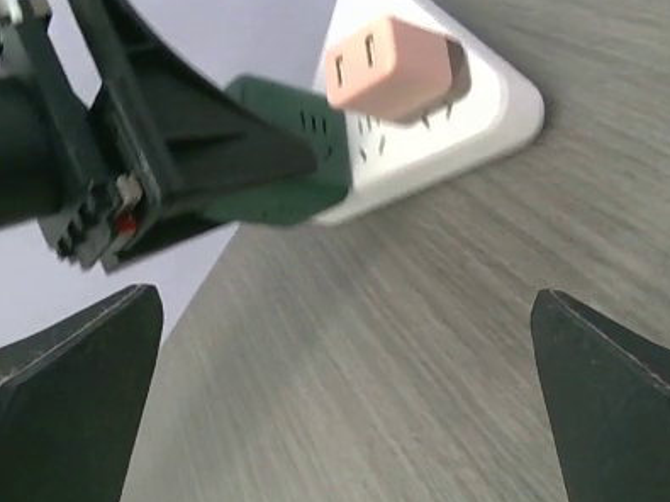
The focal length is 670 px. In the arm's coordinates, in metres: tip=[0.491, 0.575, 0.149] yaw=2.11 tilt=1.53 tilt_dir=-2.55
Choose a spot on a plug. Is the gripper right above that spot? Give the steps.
Plug: pixel (389, 72)
Going straight down, the gripper lands at: (601, 431)
Gap right in the picture ≈ -0.012 m
Gap up in the picture ≈ 0.114 m
Picture right, in the arm's axes = (cos(yaw), sin(yaw)) = (cos(2.11), sin(2.11)) = (-0.513, 0.858)
Picture up, in the arm's axes = (-sin(yaw), cos(yaw)) = (-0.858, -0.513)
Move = gap right × picture right + gap up × picture up = -0.012 × (-0.513, 0.858) + 0.114 × (-0.858, -0.513) = (-0.092, -0.069) m
Target = tip + move = (0.491, 0.575) + (-0.092, -0.069) = (0.399, 0.506) m
Distance to move = √((-0.092)² + (-0.069)²) = 0.115 m
Lined up (within 0.02 m)? 0.115 ≥ 0.02, so no
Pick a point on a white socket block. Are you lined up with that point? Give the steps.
White socket block: pixel (396, 160)
Going straight down, the gripper lands at: (601, 431)
Gap right in the picture ≈ -0.050 m
Gap up in the picture ≈ 0.124 m
Picture right, in the arm's axes = (cos(yaw), sin(yaw)) = (cos(2.11), sin(2.11)) = (-0.513, 0.858)
Picture up, in the arm's axes = (-sin(yaw), cos(yaw)) = (-0.858, -0.513)
Move = gap right × picture right + gap up × picture up = -0.050 × (-0.513, 0.858) + 0.124 × (-0.858, -0.513) = (-0.081, -0.107) m
Target = tip + move = (0.491, 0.575) + (-0.081, -0.107) = (0.410, 0.468) m
Distance to move = √((-0.081)² + (-0.107)²) = 0.134 m
Lined up (within 0.02 m)? 0.134 ≥ 0.02, so no
